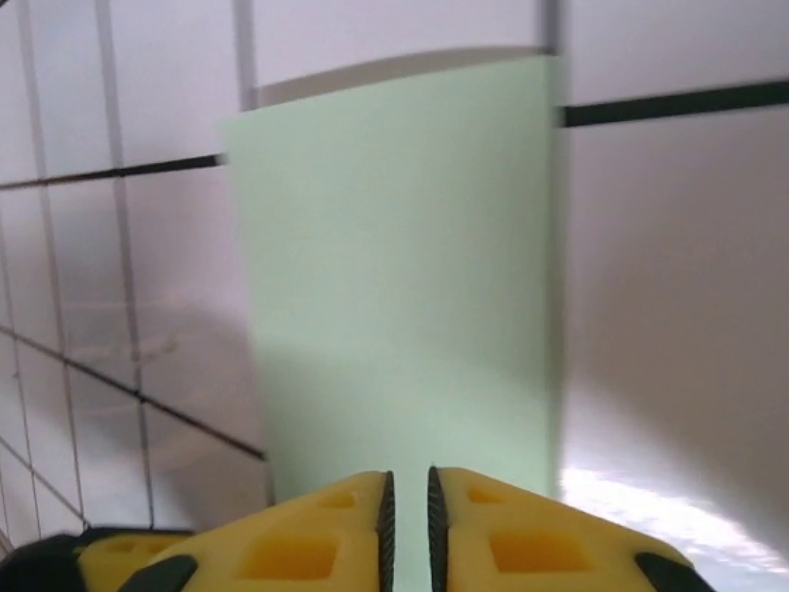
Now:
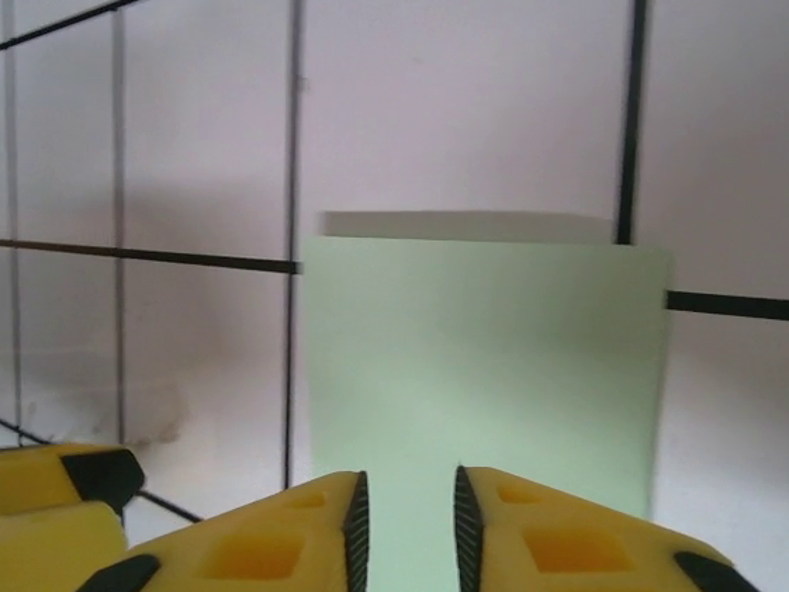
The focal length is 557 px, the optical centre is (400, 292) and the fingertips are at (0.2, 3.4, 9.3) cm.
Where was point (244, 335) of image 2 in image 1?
[215, 237]
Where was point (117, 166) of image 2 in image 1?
[108, 78]
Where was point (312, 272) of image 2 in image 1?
[238, 159]
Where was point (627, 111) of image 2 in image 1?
out of view
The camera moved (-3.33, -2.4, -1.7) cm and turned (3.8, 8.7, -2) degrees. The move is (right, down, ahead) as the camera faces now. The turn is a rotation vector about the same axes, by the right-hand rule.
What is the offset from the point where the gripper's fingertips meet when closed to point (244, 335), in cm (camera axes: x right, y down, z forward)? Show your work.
Match in image 1: (215, 237)
Lens distortion: small
Corrected for the turn = (215, 237) rotated by (-3.8, -8.7, 2) degrees = (118, 263)
Shift in x = 118 - 244 = -126 px
Pixels from centre = 118 - 400 = -282 px
Depth = (focal length * move right - pixels from centre * move ahead) / shift = (557 * (-3.33) - (-282) * (-1.7)) / (-126) = (-1854.81 - 479.4) / (-126) = -2334.21 / (-126) = 18.5 cm
Right of the camera = (x - centre x) * depth / focal length = (244 - 400) * 18.5 / 557 = -5.2 cm
Down from the camera = (y - centre y) * depth / focal length = (335 - 292) * 18.5 / 557 = 1.4 cm
Offset = (right, down, depth) - fingertips = (-5.2, 1.4, 18.5) - (0.2, 3.4, 9.3) = (-5.4, -2.0, 9.2) cm
Between the fingers? no
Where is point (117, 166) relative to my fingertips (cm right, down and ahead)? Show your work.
Match in image 1: (108, 78)
Lens distortion: small
Corrected for the turn = (108, 78) rotated by (-3.8, -8.7, 2) degrees = (7, 89)
Shift in x = 7 - 117 = -110 px
Pixels from centre = 7 - 400 = -393 px
Depth = (focal length * move right - pixels from centre * move ahead) / shift = (557 * (-3.33) - (-393) * (-1.7)) / (-110) = (-1854.81 - 668.1) / (-110) = -2522.91 / (-110) = 22.9 cm
Right of the camera = (x - centre x) * depth / focal length = (117 - 400) * 22.9 / 557 = -11.6 cm
Down from the camera = (y - centre y) * depth / focal length = (166 - 292) * 22.9 / 557 = -5.2 cm
Offset = (right, down, depth) - fingertips = (-11.6, -5.2, 22.9) - (0.2, 3.4, 9.3) = (-11.8, -8.6, 13.6) cm
Between the fingers? no
